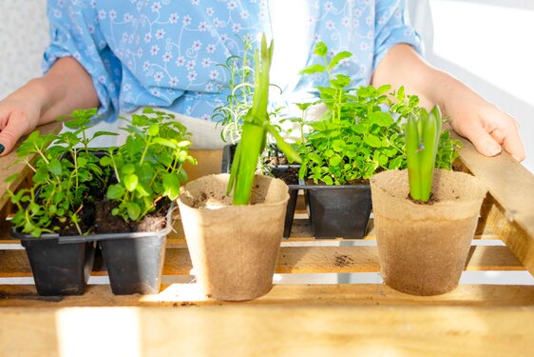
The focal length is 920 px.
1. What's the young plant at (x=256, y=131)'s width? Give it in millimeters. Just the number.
50
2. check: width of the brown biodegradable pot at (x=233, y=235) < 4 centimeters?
no
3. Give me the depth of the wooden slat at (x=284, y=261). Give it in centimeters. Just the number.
83.4
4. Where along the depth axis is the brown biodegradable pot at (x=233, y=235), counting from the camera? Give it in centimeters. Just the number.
75.2
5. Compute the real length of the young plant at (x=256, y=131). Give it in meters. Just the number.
0.133
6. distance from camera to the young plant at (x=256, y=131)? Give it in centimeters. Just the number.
74.7
